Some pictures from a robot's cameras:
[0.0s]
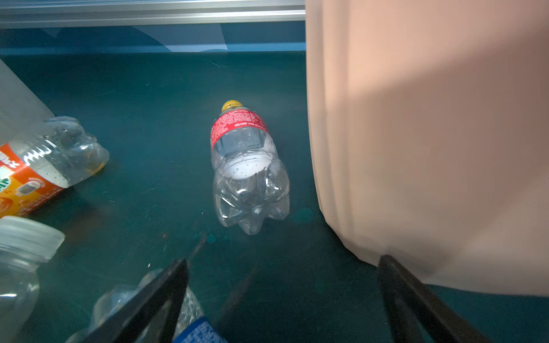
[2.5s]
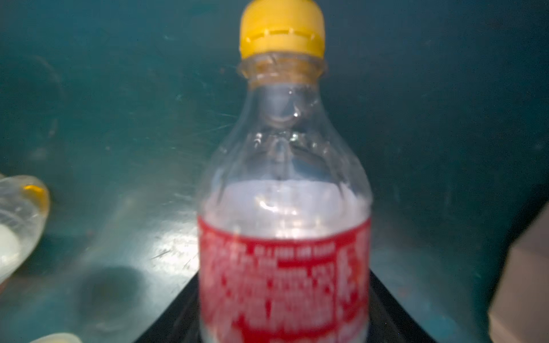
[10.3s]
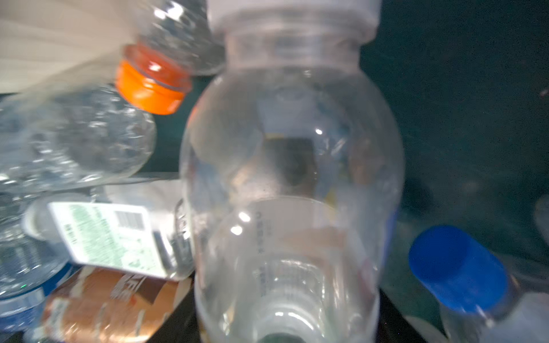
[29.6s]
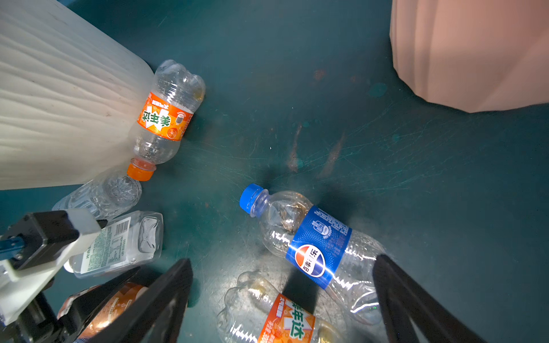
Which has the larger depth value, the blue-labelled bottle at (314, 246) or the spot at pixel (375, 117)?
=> the spot at pixel (375, 117)
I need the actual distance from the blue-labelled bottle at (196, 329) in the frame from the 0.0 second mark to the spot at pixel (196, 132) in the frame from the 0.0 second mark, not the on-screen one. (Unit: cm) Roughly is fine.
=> 20 centimetres
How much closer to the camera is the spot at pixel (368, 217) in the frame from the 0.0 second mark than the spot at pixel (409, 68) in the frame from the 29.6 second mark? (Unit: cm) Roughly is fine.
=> 6 centimetres
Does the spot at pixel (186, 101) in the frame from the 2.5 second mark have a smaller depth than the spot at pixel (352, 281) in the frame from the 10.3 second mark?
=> no
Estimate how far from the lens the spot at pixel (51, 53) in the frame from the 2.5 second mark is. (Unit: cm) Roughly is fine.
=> 10 centimetres
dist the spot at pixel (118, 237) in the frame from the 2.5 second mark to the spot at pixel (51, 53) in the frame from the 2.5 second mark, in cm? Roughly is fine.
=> 10 centimetres
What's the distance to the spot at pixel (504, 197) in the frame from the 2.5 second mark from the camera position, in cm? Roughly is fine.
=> 9 centimetres
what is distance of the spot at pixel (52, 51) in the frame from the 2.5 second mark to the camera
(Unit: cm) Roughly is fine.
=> 10 centimetres
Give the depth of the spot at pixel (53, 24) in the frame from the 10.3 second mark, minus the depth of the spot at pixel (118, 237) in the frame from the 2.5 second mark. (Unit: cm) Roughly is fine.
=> -3 centimetres
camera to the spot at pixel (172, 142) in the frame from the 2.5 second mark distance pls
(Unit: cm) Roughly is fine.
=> 10 centimetres
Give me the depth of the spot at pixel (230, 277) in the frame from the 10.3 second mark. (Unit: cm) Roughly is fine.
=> 7 centimetres
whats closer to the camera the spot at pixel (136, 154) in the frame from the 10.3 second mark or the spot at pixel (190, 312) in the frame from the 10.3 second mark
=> the spot at pixel (190, 312) in the frame from the 10.3 second mark
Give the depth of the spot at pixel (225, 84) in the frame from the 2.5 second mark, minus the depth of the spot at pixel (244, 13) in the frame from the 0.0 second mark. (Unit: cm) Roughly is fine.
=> -21 centimetres
